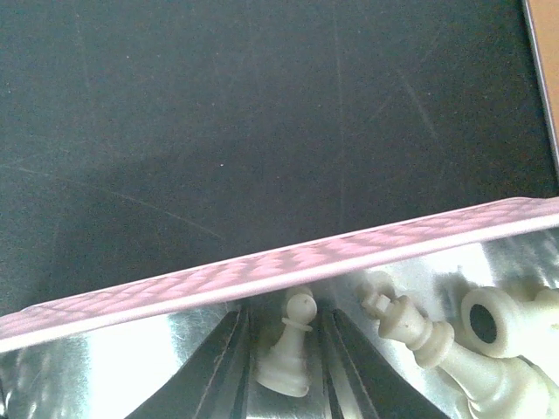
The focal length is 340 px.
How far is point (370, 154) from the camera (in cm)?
10.3
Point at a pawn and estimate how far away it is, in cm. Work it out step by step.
Position in the image: (282, 368)
Edge pixels: (281, 392), (291, 297)
Size in the image = √((291 − 281)² + (392 − 297)²) = 96 px
Physical size ≈ 2.4 cm
Depth = focal length × physical size ÷ size in the image = 340 × 2.4 ÷ 96 = 8.5 cm
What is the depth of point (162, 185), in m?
0.103
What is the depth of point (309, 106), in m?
0.104
